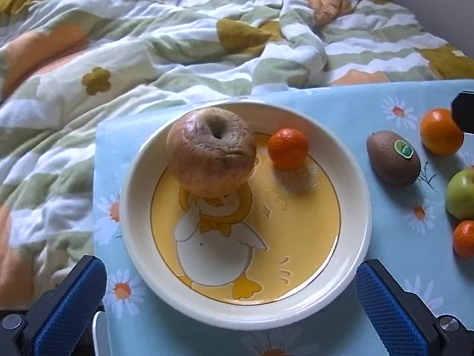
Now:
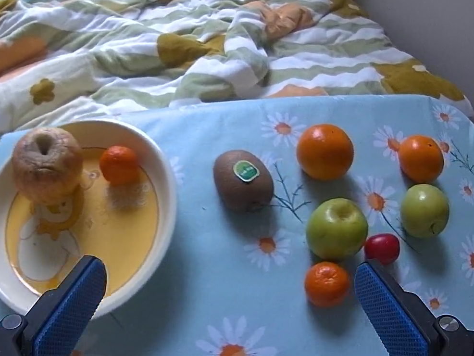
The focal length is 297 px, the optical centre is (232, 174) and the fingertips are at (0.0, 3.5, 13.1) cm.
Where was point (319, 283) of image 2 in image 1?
[469, 237]
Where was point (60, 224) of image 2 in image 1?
[228, 217]
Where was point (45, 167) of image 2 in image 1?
[233, 153]
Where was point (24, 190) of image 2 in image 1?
[202, 181]
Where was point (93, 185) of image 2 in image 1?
[254, 171]
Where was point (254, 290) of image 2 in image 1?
[420, 252]
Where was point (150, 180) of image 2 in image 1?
[316, 161]
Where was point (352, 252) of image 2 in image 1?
out of view
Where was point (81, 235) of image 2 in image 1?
[260, 225]
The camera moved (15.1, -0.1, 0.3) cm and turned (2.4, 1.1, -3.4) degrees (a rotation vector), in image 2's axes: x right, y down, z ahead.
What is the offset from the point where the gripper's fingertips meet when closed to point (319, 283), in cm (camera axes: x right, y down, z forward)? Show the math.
Match in image 1: (469, 237)
Lens distortion: too large to triangulate
Depth by eye ~ 20.8 cm
Right of the camera ~ 6.7 cm
Down from the camera ~ 8.2 cm
From the fingertips = (right, down, depth) - fingertips = (6.7, 8.2, 20.8) - (0.0, 3.5, 13.1) = (6.7, 4.7, 7.7) cm
Between the fingers? no
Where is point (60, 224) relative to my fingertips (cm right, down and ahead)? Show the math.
Match in image 1: (228, 217)
Lens distortion: too large to triangulate
Depth by eye ~ 24.0 cm
Right of the camera ~ -16.0 cm
Down from the camera ~ 4.6 cm
From the fingertips = (right, down, depth) - fingertips = (-16.0, 4.6, 24.0) - (0.0, 3.5, 13.1) = (-16.0, 1.1, 10.9) cm
Between the fingers? no
